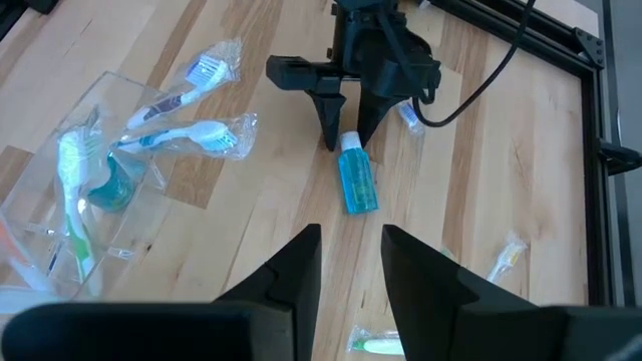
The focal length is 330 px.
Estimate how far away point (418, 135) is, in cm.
41.7
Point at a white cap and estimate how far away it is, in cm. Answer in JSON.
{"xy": [351, 141], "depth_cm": 35.9}
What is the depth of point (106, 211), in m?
0.291
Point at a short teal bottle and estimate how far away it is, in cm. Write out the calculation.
Location: (359, 195)
Endpoints: (347, 133), (363, 212)
Size in pixels = √((363 − 347)² + (212 − 133)²) = 81 px
Actual size ≈ 8.9 cm
Depth = focal length × actual size / size in pixels = 330 × 8.9 / 81 = 36.3 cm
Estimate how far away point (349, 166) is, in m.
0.350
